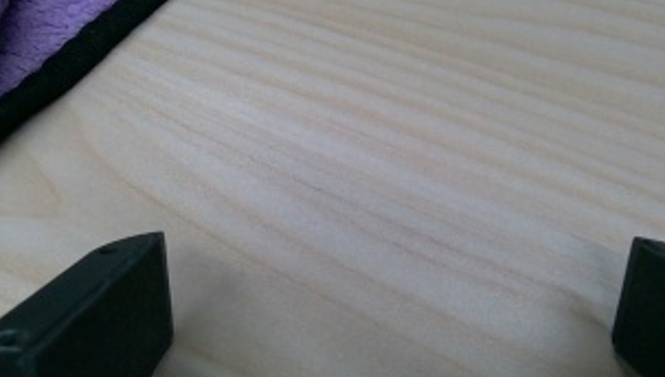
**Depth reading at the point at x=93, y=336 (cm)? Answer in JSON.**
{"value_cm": 5.9}

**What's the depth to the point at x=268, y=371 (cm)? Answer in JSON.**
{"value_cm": 9.2}

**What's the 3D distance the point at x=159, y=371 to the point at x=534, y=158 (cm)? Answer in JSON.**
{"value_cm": 9.8}

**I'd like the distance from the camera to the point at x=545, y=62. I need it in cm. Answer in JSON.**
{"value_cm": 13.4}

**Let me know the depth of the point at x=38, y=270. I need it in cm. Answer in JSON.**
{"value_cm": 10.4}

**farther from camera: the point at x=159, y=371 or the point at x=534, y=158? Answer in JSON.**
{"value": "point at x=534, y=158"}

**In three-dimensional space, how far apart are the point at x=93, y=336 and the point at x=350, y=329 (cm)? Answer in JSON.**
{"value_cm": 5.1}

